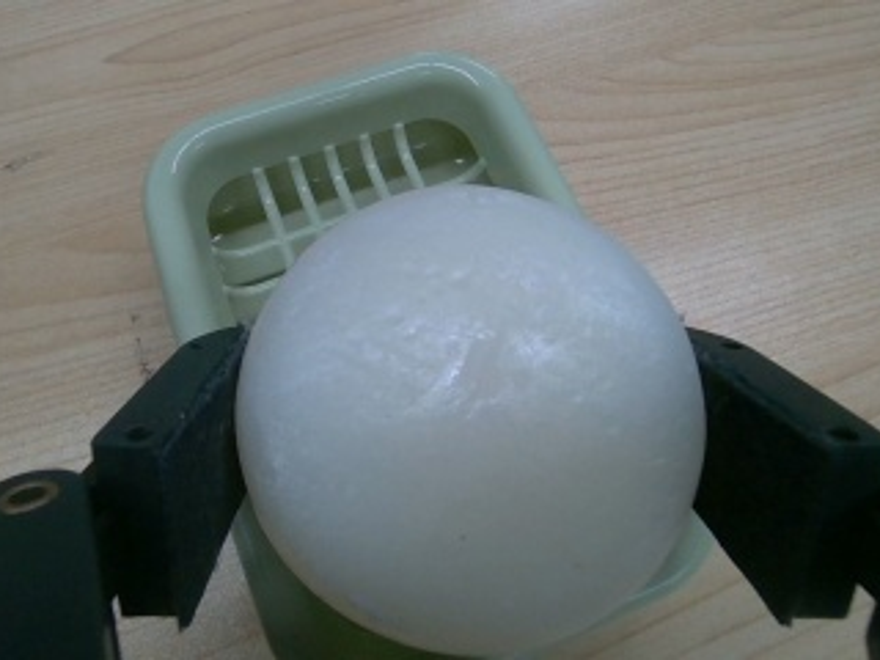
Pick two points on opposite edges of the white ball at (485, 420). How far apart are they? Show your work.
Physical size: about 6.0 cm
Endpoints: (237, 420), (702, 420)
Size in pixels = 702 - 237 = 465 px
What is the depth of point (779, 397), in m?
0.073
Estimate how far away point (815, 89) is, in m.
0.172
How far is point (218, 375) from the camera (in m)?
0.080
